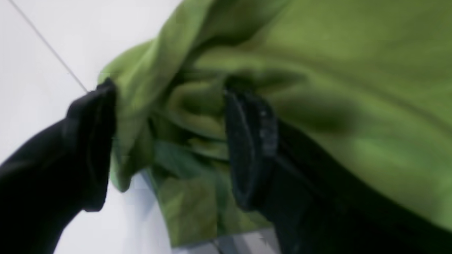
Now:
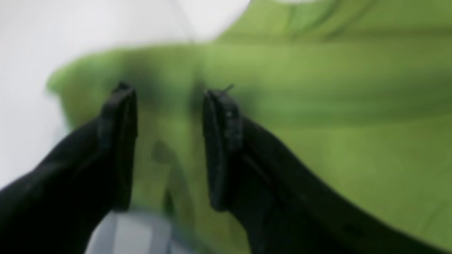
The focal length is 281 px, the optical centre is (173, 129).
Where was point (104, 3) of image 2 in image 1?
[33, 98]
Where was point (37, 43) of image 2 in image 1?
out of view
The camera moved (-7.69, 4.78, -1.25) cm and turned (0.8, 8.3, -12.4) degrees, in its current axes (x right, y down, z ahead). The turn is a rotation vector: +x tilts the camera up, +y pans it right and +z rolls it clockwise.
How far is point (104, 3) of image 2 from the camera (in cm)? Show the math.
In image 1: (33, 98)
Lens distortion: small
With the camera's turn undone = (33, 98) rotated by (-0.8, -8.3, 12.4) degrees = (-11, 63)
Shift in x = -11 − 104 = -115 px
Pixels from centre = -11 − 173 = -184 px
Depth = (focal length × move right − pixels from centre × move ahead) ÷ shift = (281 × (-7.69) − (-184) × (-1.25)) ÷ (-115) = (-2160.89 − 230) ÷ (-115) = -2390.89 ÷ (-115) = 20.8 cm
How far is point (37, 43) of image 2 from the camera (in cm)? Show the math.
In image 1: out of view, so can't triangulate
Estimated depth ≈ 21.6 cm
